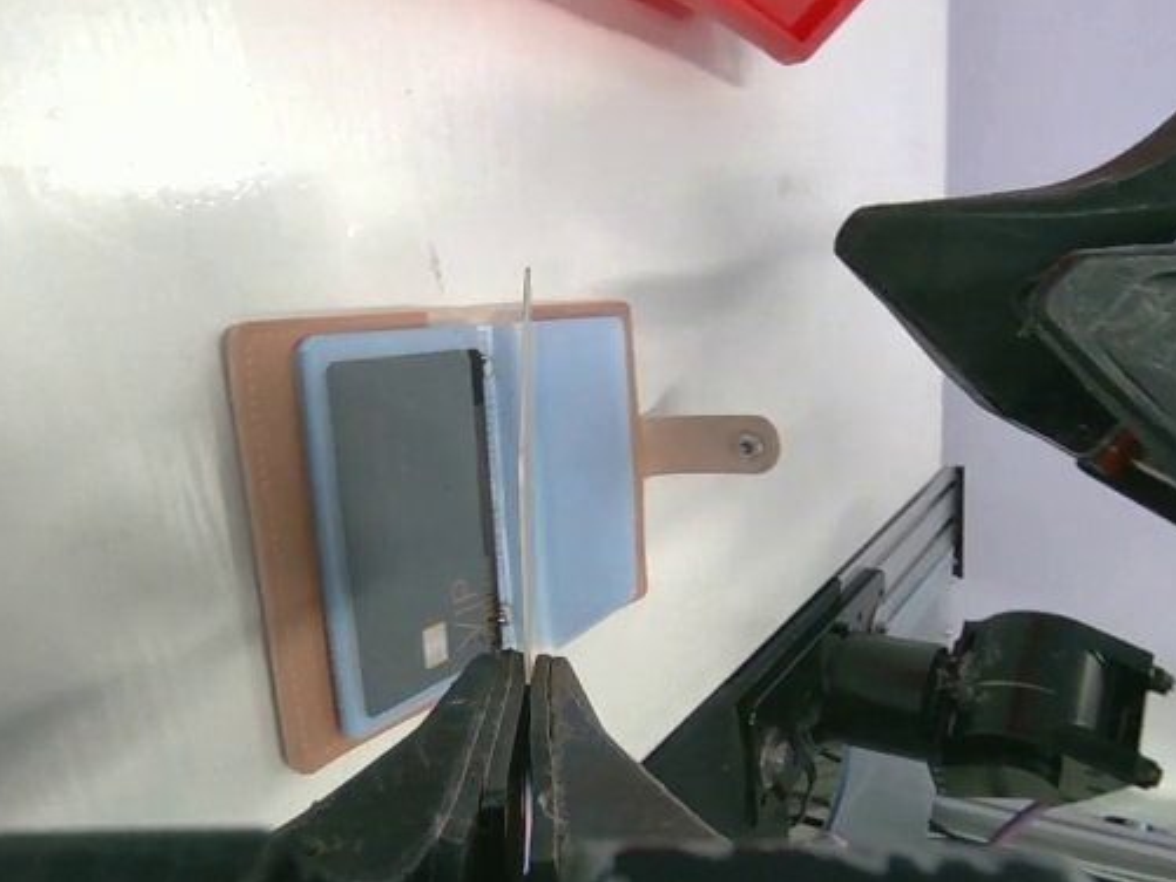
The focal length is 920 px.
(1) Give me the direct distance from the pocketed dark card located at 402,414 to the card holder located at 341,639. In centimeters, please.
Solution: 5.7 centimeters
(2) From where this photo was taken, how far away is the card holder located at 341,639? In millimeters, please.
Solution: 219 millimeters
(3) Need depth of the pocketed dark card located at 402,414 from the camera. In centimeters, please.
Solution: 22.7 centimeters
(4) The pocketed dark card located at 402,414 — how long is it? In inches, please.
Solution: 3.4 inches
